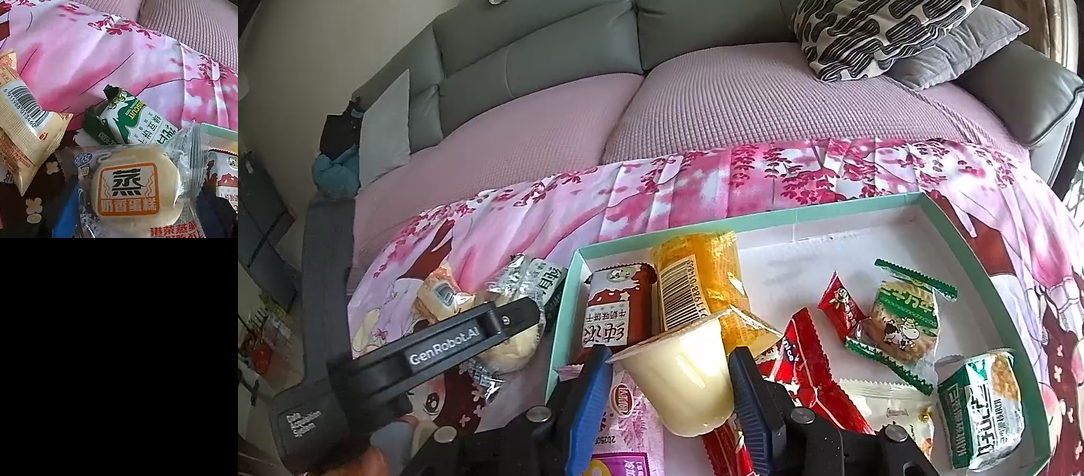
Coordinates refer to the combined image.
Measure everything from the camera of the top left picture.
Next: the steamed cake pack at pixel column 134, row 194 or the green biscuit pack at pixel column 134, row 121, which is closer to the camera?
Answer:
steamed cake pack
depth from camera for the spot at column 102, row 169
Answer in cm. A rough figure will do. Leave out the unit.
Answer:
11
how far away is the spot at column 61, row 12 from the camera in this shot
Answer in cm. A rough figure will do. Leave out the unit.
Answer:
23
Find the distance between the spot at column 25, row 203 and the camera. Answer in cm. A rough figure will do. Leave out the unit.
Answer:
12
